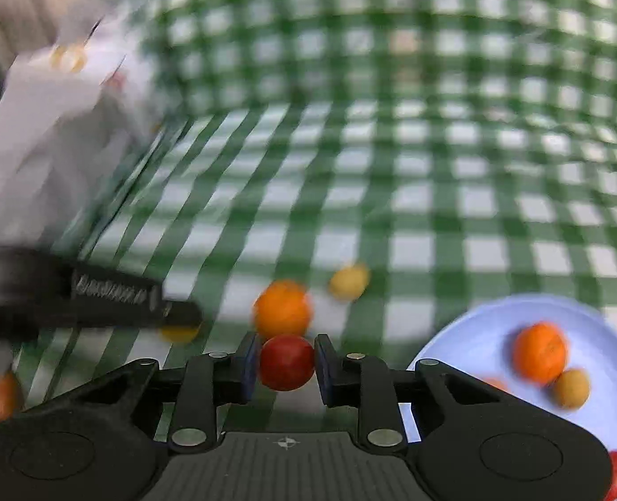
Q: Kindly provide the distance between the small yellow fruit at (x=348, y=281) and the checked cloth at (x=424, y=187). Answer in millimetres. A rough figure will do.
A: Straight line: 125 mm.
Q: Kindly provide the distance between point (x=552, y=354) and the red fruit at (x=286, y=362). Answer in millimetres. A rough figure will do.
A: Straight line: 150 mm.
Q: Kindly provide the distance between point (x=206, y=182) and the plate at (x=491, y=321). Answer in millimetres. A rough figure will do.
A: Straight line: 295 mm.
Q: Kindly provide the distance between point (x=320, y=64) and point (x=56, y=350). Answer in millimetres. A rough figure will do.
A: Straight line: 441 mm.
